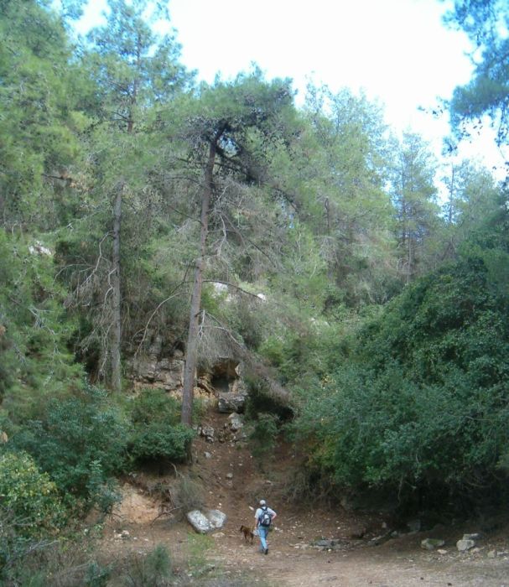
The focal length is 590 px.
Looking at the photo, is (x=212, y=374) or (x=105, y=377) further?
(x=212, y=374)

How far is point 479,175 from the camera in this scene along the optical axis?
3147 centimetres

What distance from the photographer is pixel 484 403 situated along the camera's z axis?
10578mm

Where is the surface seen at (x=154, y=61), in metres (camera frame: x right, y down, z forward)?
(-2.96, -6.87, 17.59)

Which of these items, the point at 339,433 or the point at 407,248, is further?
the point at 407,248

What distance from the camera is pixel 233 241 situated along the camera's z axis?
669 inches

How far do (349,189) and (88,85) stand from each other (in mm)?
15041

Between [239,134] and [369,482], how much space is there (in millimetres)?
9604

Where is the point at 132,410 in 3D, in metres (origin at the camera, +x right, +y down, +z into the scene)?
(-3.25, 3.11, 15.77)

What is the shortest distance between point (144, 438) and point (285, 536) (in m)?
4.10

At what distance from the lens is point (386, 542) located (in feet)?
42.3

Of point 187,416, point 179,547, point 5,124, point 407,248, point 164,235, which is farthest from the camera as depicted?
point 407,248

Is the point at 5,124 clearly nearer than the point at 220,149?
Yes

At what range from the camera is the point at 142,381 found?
17.8 m

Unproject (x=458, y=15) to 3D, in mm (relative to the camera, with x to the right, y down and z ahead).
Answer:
(3079, -4200, 8969)

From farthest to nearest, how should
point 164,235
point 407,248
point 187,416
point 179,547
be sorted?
point 407,248, point 164,235, point 187,416, point 179,547

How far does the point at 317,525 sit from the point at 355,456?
12.4 feet

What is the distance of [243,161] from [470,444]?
9791 mm

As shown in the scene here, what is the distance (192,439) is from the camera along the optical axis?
15.9 m

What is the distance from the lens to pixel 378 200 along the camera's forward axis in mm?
26500

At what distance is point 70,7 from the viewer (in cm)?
1476

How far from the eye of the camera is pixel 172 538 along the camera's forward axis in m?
13.1

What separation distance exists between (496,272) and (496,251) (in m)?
0.58
